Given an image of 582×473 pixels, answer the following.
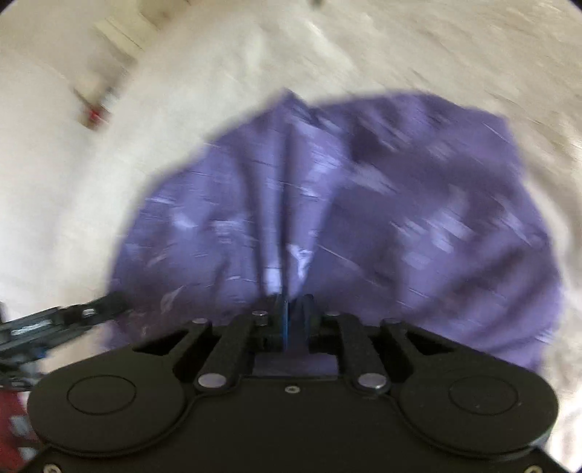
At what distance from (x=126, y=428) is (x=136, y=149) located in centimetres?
54.6

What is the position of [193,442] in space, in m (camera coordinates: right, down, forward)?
(-0.021, 0.039, 0.041)

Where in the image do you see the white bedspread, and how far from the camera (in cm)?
(109,203), 43.1 cm

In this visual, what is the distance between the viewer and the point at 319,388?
2.39 inches

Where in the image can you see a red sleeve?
(14, 429)

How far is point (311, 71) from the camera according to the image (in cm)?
24.5

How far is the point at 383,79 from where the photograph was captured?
0.19 meters

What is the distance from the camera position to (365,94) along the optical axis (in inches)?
7.78

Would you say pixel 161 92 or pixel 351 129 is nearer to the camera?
pixel 351 129

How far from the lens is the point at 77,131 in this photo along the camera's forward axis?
1.24m

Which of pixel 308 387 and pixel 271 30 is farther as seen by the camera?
pixel 271 30

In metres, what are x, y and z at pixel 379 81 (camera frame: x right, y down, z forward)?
(0.071, -0.140, 0.194)

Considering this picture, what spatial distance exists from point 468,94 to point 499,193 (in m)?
0.08

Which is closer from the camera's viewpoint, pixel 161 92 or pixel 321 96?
pixel 321 96

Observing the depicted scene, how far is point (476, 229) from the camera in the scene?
12.7 cm

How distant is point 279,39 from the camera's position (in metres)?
0.31

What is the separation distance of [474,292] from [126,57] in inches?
75.31

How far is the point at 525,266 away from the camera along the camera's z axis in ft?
0.35

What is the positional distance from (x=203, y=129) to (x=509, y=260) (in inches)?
13.91
